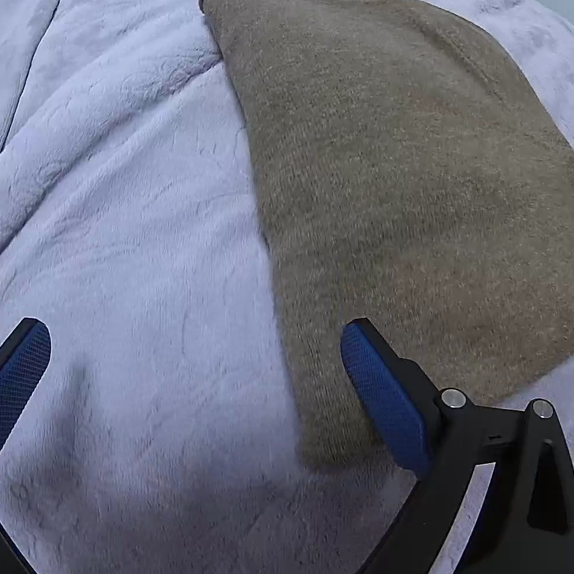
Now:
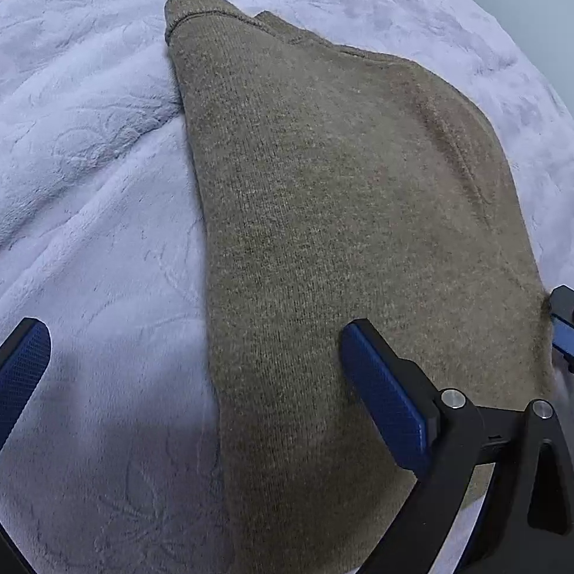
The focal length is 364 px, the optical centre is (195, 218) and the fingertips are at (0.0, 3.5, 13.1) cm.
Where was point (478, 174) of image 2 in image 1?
[479, 61]
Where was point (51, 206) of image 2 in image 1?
[122, 127]
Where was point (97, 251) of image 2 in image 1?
[160, 147]
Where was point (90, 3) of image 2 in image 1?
[139, 3]
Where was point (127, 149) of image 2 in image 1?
[180, 87]
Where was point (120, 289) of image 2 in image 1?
[180, 173]
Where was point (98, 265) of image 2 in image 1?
[161, 158]
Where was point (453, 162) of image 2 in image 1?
[453, 55]
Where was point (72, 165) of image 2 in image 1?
[137, 96]
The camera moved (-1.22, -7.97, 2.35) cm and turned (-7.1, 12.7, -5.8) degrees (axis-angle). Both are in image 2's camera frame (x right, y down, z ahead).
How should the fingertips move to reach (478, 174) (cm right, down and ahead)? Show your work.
Same point in image 1: (479, 61)
Lens distortion: too large to triangulate
Depth ≈ 16.6 cm
Right of the camera ≈ 16.7 cm
Down from the camera ≈ -2.7 cm
From the fingertips = (right, down, depth) - fingertips = (16.7, -2.7, 16.6) - (0.0, 3.5, 13.1) = (16.7, -6.2, 3.5) cm
Between the fingers? no
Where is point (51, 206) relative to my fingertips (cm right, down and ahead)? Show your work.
Same point in image 1: (122, 127)
Lens distortion: small
Without the rotation = (122, 127) rotated by (7.1, -12.7, 5.8) degrees = (41, 56)
Disparity in y = 56 - 206 = -150 px
Pixels from centre = 56 - 218 = -162 px
Depth = (focal length * move down - pixels from centre * move ahead) / disparity = (364 * (-7.97) - (-162) * 2.35) / (-150) = (-2901.08 - (-380.7)) / (-150) = -2520.38 / (-150) = 16.8 cm
Right of the camera ≈ -7.0 cm
Down from the camera ≈ -0.6 cm
From the fingertips = (right, down, depth) - fingertips = (-7.0, -0.6, 16.8) - (0.0, 3.5, 13.1) = (-7.0, -4.1, 3.7) cm
Between the fingers? no
